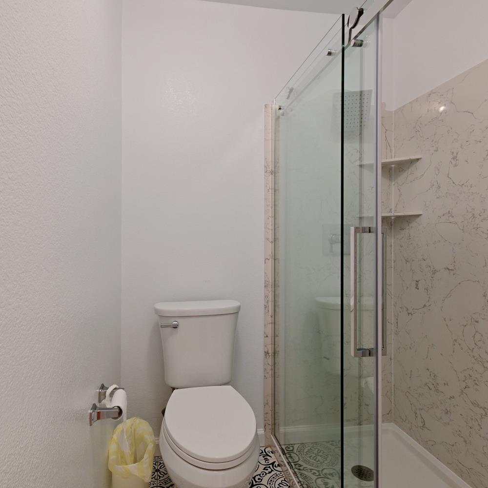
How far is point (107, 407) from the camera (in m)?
0.997
